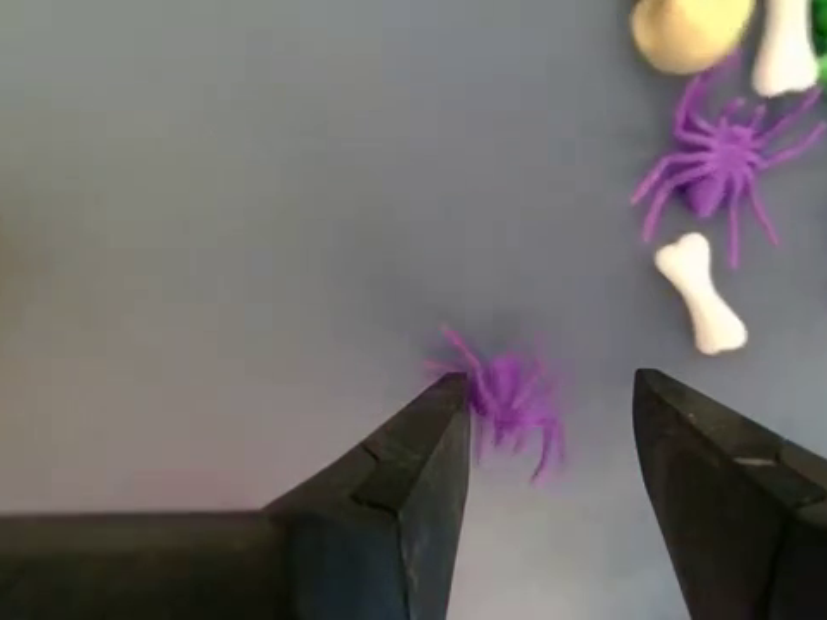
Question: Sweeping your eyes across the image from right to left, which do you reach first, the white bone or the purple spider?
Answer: The white bone.

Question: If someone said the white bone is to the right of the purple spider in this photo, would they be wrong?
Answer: No.

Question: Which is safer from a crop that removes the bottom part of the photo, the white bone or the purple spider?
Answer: The white bone.

